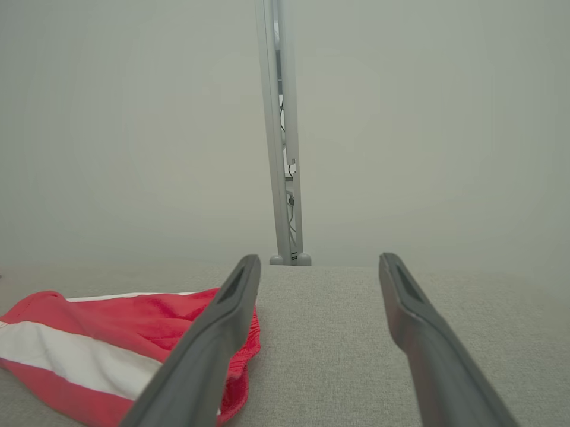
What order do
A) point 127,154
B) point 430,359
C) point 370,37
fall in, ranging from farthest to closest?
point 127,154
point 370,37
point 430,359

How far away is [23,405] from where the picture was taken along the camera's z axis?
25.4cm

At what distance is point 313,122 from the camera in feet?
2.354

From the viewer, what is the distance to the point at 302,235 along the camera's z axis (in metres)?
0.795

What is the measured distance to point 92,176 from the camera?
0.830 metres

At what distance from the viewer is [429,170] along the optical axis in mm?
689

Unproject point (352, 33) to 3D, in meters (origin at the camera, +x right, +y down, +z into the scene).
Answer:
(0.148, -0.393, 0.654)

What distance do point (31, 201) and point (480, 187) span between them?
47.22 inches

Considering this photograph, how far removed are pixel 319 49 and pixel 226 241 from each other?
1.711ft

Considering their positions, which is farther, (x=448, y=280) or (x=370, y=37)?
(x=370, y=37)

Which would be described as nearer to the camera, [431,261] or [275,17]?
[275,17]

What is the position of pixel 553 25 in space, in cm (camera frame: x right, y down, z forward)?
(56.2, -40.0, 56.7)

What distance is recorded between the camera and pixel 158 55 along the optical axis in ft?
2.380

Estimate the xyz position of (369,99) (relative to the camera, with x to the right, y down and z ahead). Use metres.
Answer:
(0.196, -0.263, 0.679)

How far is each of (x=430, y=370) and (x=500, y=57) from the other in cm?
78.9

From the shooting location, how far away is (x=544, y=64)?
0.587m

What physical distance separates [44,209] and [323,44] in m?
0.866

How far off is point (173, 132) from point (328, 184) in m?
0.402

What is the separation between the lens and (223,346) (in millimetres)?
77

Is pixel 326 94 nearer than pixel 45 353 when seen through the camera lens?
No

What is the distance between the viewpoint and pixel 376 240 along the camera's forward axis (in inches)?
29.84

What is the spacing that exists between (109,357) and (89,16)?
0.803 metres

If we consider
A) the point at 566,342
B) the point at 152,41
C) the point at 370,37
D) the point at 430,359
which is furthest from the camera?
the point at 152,41
